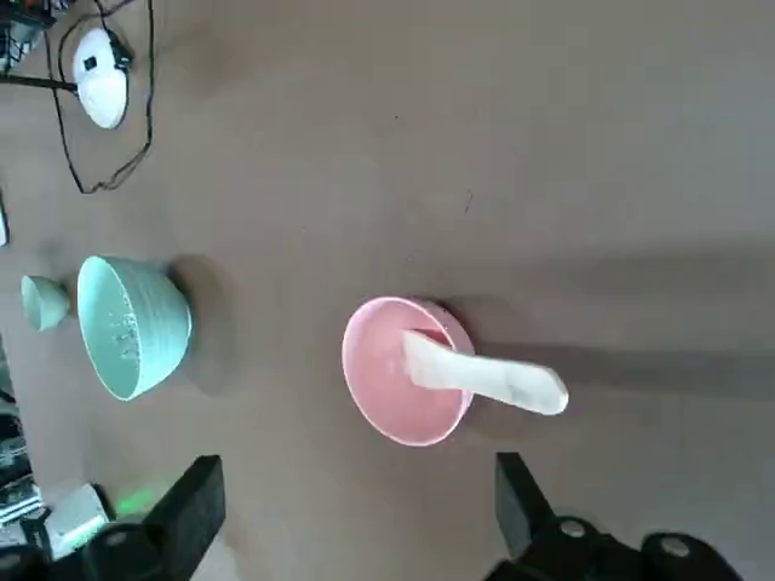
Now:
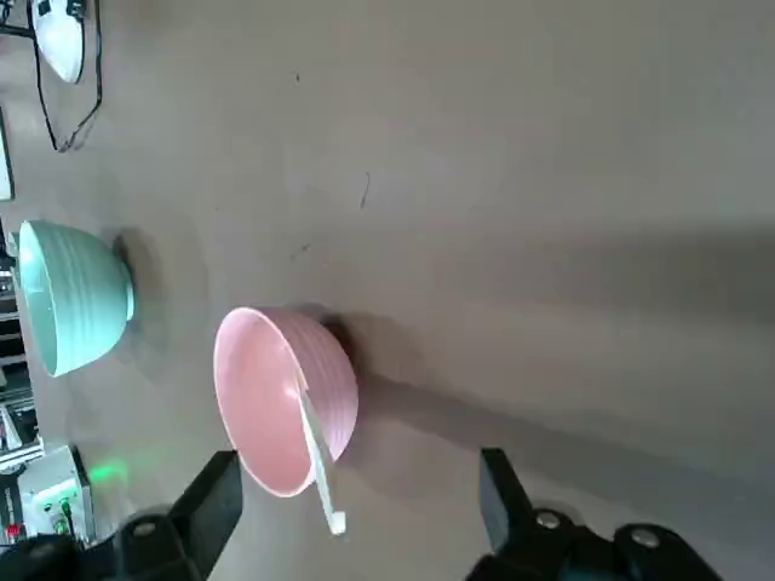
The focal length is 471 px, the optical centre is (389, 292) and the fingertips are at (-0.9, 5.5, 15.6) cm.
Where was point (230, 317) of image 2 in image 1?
[366, 307]
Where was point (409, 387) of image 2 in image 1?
[522, 345]
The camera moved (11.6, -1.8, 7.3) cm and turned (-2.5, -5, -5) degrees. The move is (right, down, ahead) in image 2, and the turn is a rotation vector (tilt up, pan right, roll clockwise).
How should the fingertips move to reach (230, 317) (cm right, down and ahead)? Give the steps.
In image 1: (366, 307)
Lens distortion: small
Without the rotation = (366, 307) rotated by (2.5, 5, 5) degrees = (407, 286)
Parallax in x = 407 - 230 = 177 px
Pixels from centre = 407 - 389 = 18 px
Depth = (focal length × move right - pixels from centre × move ahead) / parallax = (471 × 11.6 - 18 × 7.3) / 177 = (5463.6 - 131.4) / 177 = 5332.2 / 177 = 30.1 cm
Right of the camera = (x - centre x) × depth / focal length = (230 - 389) × 30.1 / 471 = -10.2 cm
Down from the camera = (y - centre y) × depth / focal length = (317 - 292) × 30.1 / 471 = 1.6 cm
Offset = (right, down, depth) - fingertips = (-10.2, 1.6, 30.1) - (-0.9, 5.5, 15.6) = (-9.3, -3.9, 14.5) cm
Would closing now pinch that exact spot? no
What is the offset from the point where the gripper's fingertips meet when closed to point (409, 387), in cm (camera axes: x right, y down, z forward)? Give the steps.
In image 1: (522, 345)
Lens distortion: small
Without the rotation = (522, 345) rotated by (2.5, 5, 5) degrees = (562, 339)
Parallax in x = 562 - 409 = 153 px
Pixels from centre = 562 - 389 = 173 px
Depth = (focal length × move right - pixels from centre × move ahead) / parallax = (471 × 11.6 - 173 × 7.3) / 153 = (5463.6 - 1262.9) / 153 = 4200.7 / 153 = 27.5 cm
Right of the camera = (x - centre x) × depth / focal length = (409 - 389) × 27.5 / 471 = 1.2 cm
Down from the camera = (y - centre y) × depth / focal length = (387 - 292) × 27.5 / 471 = 5.5 cm
Offset = (right, down, depth) - fingertips = (1.2, 5.5, 27.5) - (-0.9, 5.5, 15.6) = (2.1, 0.0, 11.9) cm
Would closing now pinch that exact spot? no
